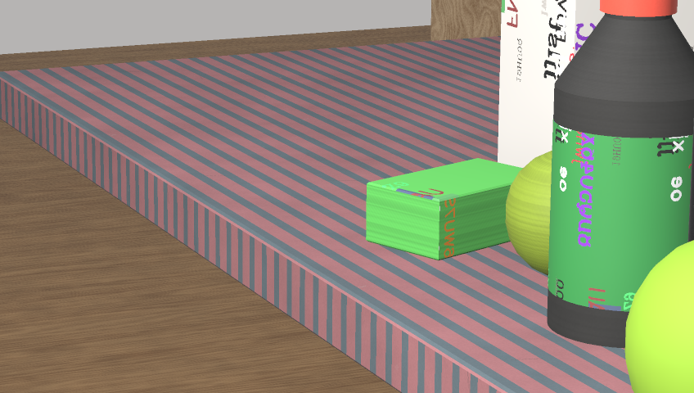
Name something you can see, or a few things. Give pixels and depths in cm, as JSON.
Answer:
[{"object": "box", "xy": [441, 209], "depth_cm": 96.0}]

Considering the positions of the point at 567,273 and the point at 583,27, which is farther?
the point at 583,27

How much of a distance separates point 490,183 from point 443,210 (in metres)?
0.04

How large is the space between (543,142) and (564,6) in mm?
69

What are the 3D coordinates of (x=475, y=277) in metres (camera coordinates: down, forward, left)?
(0.035, 0.940, -0.056)

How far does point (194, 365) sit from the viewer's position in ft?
9.76

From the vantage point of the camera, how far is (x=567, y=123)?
839mm

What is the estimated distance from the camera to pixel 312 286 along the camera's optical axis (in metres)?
0.95

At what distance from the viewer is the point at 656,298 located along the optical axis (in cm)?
70.6

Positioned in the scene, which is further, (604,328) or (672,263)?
(604,328)

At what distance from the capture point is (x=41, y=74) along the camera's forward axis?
1.39 metres

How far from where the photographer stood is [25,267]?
3.45 metres

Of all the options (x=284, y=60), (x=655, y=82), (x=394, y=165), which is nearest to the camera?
(x=655, y=82)

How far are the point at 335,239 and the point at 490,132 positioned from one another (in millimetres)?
254

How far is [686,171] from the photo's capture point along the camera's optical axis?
2.729 feet

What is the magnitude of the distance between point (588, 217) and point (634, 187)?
23mm

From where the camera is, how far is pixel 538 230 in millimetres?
912

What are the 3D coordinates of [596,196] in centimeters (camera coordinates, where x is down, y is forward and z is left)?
(0.0, 83.4, -9.6)
